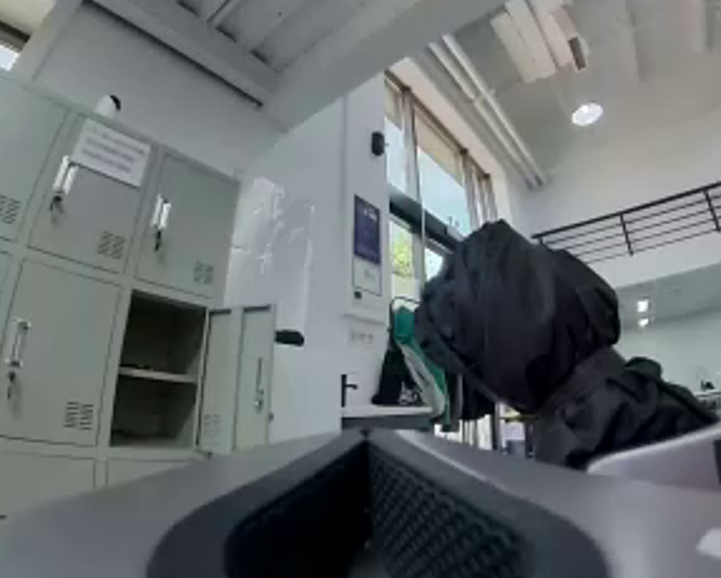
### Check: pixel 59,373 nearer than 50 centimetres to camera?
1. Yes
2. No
2.

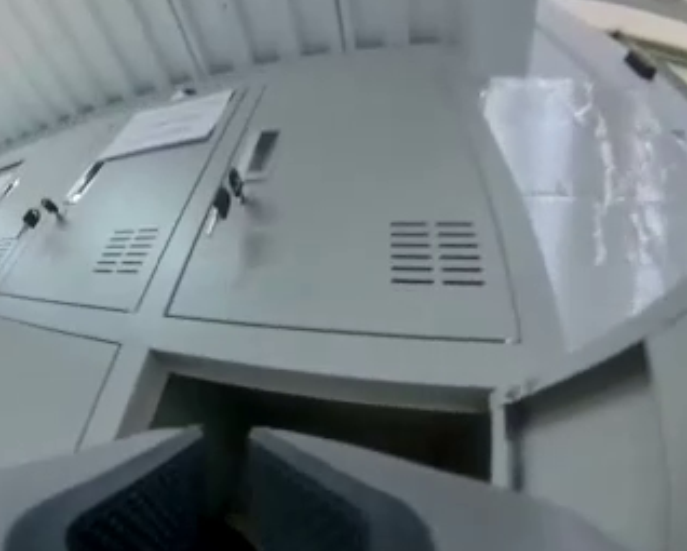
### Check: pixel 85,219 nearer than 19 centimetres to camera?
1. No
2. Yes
1.

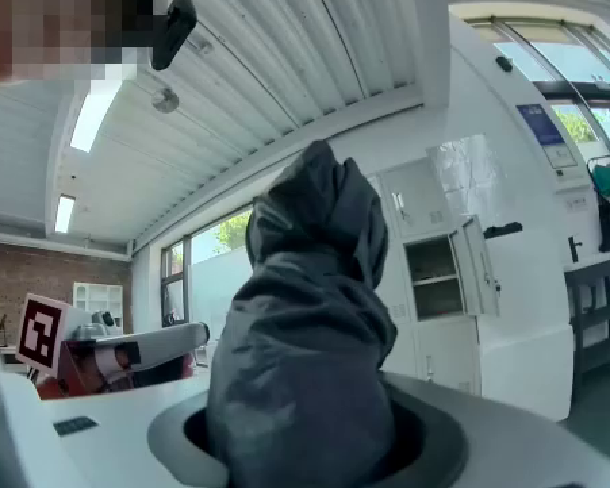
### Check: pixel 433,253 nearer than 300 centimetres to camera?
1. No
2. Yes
2.

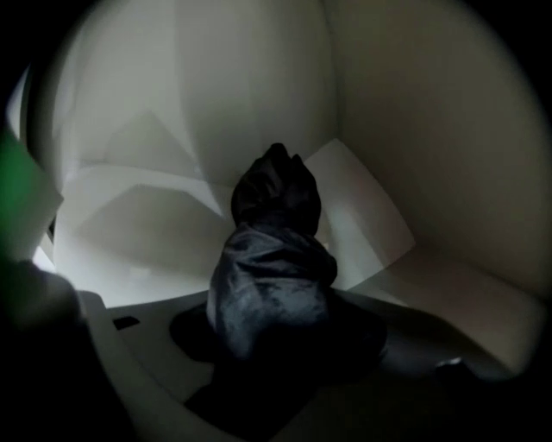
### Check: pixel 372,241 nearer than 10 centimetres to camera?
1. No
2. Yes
1.

